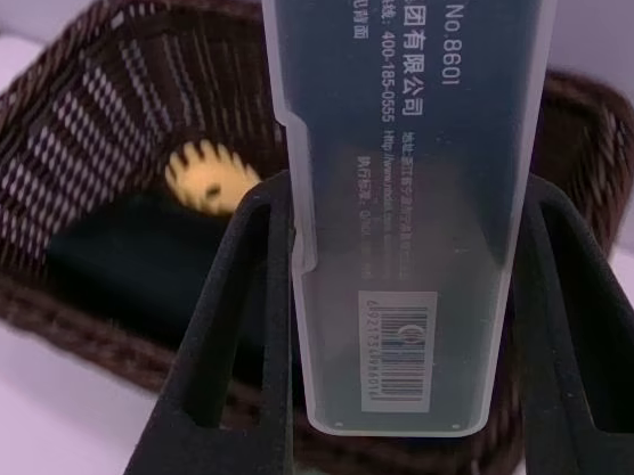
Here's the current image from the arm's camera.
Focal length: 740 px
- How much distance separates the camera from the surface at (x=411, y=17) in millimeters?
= 88
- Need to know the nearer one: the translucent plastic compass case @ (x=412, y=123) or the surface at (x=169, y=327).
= translucent plastic compass case @ (x=412, y=123)
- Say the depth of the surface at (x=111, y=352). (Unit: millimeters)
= 289
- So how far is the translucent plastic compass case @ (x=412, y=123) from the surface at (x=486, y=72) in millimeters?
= 12
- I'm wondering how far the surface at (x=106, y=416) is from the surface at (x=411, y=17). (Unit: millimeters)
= 336
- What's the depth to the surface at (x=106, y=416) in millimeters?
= 379
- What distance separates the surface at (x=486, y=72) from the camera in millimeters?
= 92
